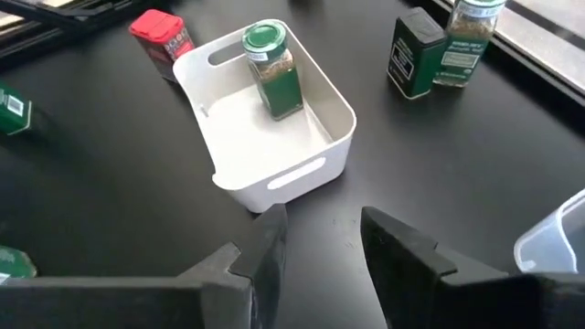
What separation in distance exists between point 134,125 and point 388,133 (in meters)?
0.335

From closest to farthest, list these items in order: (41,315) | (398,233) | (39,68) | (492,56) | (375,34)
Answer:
(41,315)
(398,233)
(492,56)
(375,34)
(39,68)

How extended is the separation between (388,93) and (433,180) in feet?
0.415

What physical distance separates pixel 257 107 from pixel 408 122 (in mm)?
187

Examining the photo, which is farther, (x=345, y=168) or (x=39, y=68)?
(x=39, y=68)

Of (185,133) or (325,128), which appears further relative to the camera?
(185,133)

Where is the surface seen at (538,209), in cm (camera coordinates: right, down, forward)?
(22.9, 4.2, 27.6)

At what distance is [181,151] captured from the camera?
37.1cm

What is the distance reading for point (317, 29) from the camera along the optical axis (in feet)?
1.483

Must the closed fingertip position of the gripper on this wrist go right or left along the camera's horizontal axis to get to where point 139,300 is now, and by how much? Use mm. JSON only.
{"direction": "left", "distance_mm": 29}

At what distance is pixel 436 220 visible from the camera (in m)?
0.285

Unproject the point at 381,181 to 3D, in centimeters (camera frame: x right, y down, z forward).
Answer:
(9.1, 1.7, 31.4)

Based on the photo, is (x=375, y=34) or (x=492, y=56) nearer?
(x=492, y=56)

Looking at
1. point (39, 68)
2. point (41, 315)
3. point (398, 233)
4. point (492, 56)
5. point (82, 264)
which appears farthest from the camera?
point (39, 68)

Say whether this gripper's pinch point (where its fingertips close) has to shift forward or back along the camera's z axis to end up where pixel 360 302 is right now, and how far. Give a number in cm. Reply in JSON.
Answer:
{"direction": "forward", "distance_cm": 15.0}

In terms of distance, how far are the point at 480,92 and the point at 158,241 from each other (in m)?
0.407

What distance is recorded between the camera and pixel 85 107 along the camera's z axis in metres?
0.439

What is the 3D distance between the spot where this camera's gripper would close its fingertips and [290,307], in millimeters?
191

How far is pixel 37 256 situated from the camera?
1.070ft

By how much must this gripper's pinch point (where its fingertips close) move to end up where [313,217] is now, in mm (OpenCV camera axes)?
(7, 36, 195)

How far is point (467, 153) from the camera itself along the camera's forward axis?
1.036ft

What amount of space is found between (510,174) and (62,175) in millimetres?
526

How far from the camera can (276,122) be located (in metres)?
0.367

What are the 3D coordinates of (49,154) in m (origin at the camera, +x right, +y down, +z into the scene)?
(-0.337, -0.014, 0.401)

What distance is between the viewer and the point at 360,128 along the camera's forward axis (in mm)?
351

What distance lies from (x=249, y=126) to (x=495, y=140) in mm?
281

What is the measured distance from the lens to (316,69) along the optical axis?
29.7 cm
